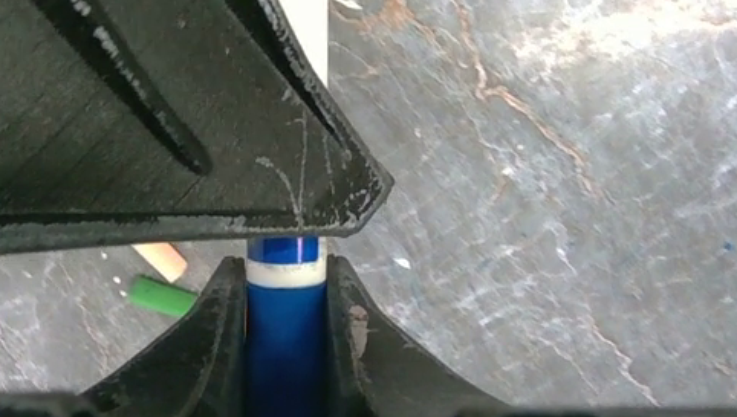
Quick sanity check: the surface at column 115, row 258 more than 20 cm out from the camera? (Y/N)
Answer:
Y
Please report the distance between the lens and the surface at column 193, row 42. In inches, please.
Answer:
3 in
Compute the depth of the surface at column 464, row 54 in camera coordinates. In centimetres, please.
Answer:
25 cm
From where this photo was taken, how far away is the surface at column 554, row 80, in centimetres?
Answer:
25 cm
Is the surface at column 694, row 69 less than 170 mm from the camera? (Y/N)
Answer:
N
